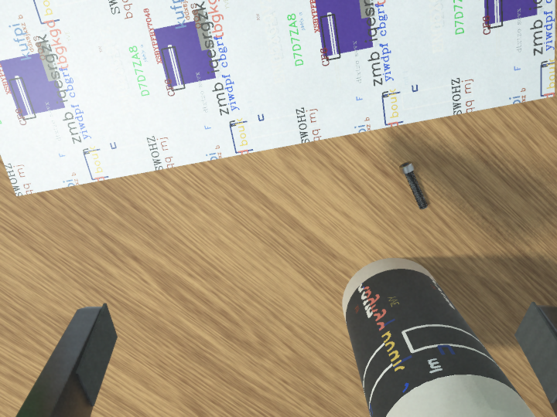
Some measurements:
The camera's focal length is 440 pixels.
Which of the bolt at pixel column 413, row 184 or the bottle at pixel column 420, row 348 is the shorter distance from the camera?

the bottle

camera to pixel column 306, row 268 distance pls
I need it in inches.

approximately 10.3 in

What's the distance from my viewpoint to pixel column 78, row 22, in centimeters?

approximately 21.9 cm

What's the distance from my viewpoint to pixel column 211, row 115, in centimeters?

approximately 23.3 cm

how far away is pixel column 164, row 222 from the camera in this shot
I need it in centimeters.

approximately 25.2 cm

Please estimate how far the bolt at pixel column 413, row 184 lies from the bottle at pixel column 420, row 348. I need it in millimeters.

approximately 94 mm

